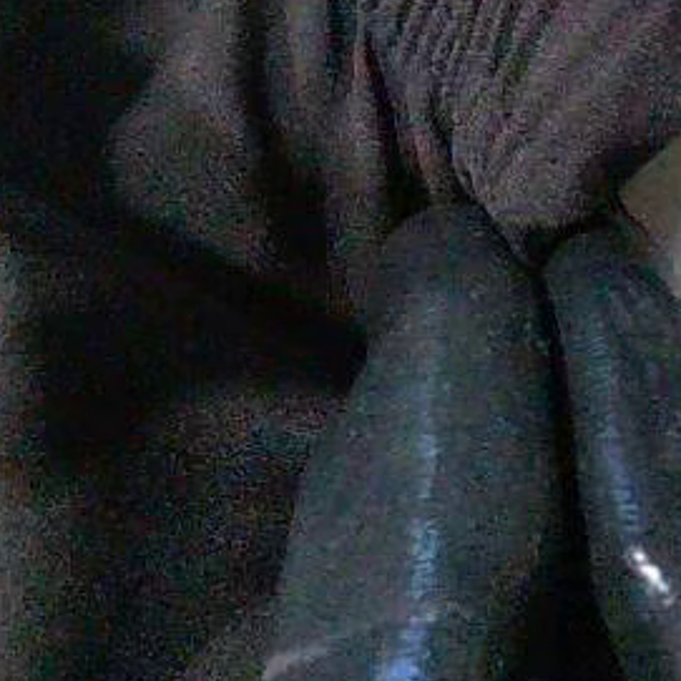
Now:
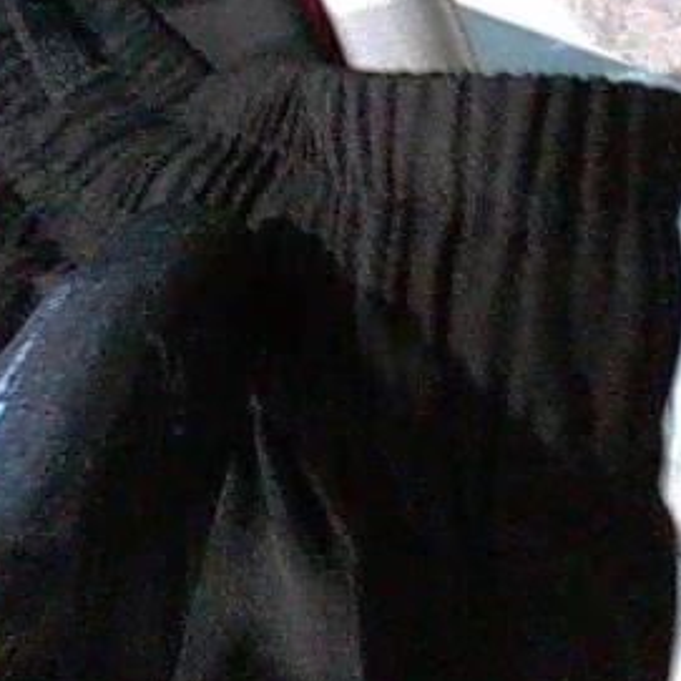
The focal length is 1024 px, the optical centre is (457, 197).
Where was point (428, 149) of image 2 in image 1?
moved
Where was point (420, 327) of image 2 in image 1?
moved
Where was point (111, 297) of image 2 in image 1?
on the gripper
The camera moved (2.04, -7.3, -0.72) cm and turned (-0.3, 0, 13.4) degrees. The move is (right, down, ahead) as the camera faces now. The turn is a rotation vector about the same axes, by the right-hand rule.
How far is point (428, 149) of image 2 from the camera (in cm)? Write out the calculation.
Same point in image 1: it moved, so can't triangulate
Depth ≈ 9.9 cm
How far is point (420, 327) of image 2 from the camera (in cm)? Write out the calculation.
Same point in image 1: it moved, so can't triangulate
Depth ≈ 9.6 cm
